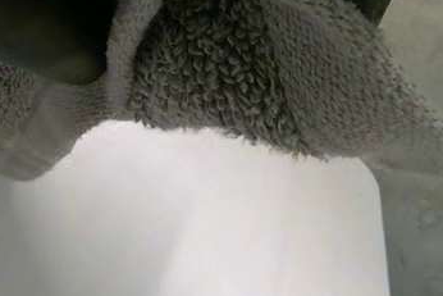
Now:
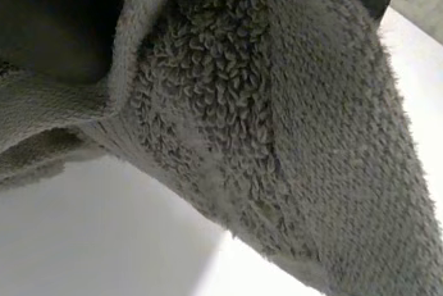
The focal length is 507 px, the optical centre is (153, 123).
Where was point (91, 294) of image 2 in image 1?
out of view
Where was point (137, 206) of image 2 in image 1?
out of view
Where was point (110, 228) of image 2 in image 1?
out of view
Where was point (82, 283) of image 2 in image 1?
out of view
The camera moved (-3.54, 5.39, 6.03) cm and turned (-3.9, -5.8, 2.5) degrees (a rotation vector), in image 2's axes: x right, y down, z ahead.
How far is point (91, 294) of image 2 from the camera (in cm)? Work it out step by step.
Match in image 1: out of view, so can't triangulate
Estimated depth ~ 16.4 cm
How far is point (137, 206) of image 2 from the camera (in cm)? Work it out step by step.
Match in image 1: out of view, so can't triangulate
Estimated depth ~ 19.8 cm
